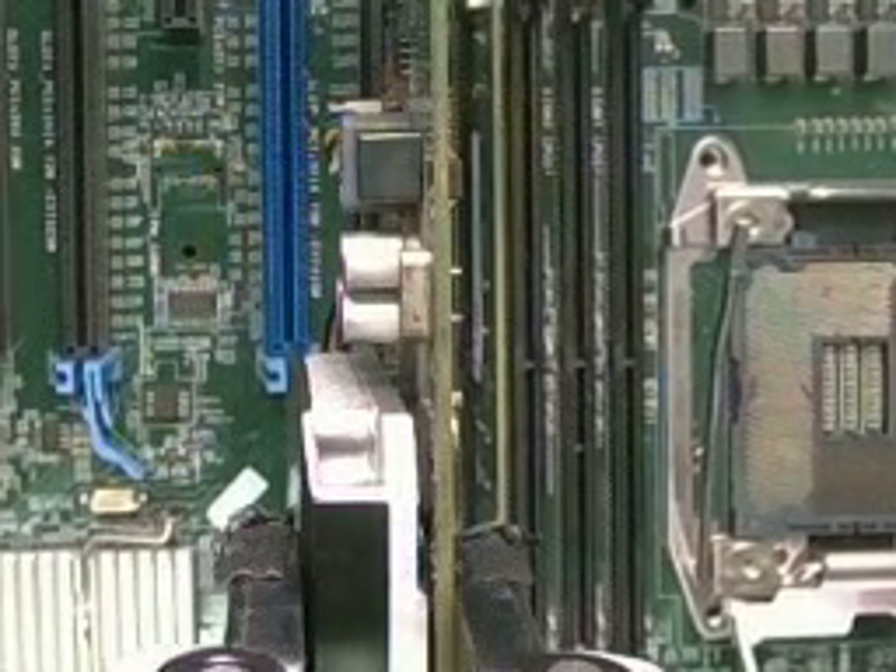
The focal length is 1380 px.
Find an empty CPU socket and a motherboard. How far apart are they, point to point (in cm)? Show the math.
Empty CPU socket: at (848, 386), depth ≈ 28.1 cm
Motherboard: at (47, 456), depth ≈ 27.9 cm
Gap across the image ≈ 16.4 cm
Depth gap = 28.1 − 27.9 = 0.2 cm
Straight-line distance = √(gap across the image² + depth gap²) = √(16.4² + 0.2²) = 16.4 cm
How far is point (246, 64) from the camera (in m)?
0.279
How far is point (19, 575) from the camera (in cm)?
27.7
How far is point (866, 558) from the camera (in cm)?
27.8
